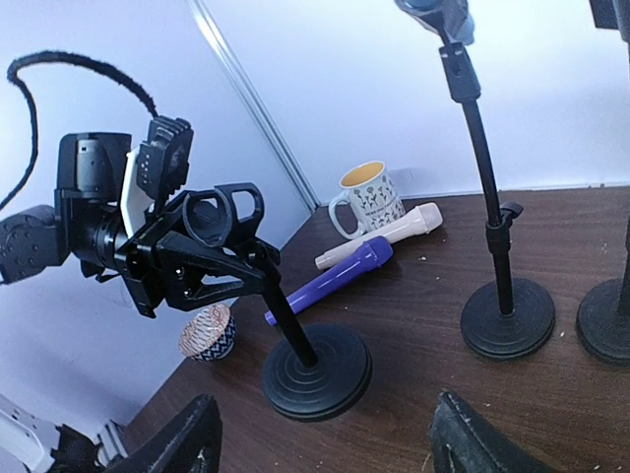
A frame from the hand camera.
Which way should the black mic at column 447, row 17 slide to get closer to the centre of the photo, left or right? Answer: Left.
For the black mic to switch to the other side of the gripper, must it move right or left in the camera's view? Answer: Left.
